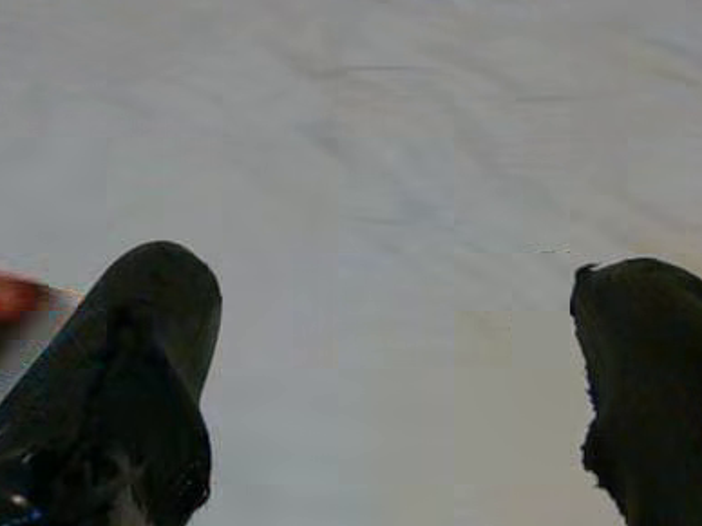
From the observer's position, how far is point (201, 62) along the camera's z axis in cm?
44.5

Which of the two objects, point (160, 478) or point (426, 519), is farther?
point (426, 519)

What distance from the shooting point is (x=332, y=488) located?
0.733 feet

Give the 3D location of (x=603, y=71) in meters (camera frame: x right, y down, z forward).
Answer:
(0.133, -0.101, 0.382)

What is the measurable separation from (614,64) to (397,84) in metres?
0.12

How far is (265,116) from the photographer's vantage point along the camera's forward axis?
0.39 metres

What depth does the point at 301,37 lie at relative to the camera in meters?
0.46

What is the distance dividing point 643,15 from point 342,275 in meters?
0.26

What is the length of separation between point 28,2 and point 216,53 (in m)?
0.22

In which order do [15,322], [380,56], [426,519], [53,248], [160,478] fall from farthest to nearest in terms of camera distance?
[380,56]
[53,248]
[15,322]
[426,519]
[160,478]

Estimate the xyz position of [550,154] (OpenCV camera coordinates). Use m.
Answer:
(0.091, -0.050, 0.333)

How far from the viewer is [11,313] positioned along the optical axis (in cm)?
27.1

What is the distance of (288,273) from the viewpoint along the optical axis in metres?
0.29

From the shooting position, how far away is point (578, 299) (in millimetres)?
107

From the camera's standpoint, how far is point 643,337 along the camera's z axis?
0.276ft

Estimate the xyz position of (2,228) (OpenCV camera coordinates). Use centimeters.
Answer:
(-16.3, -1.6, 33.9)

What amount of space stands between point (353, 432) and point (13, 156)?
0.860 ft

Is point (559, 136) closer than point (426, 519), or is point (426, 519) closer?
point (426, 519)

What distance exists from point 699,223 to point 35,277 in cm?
27.2

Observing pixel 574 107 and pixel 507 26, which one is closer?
pixel 574 107

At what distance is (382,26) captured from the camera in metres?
0.45

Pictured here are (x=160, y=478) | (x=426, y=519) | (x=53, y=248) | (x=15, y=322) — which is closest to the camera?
(x=160, y=478)
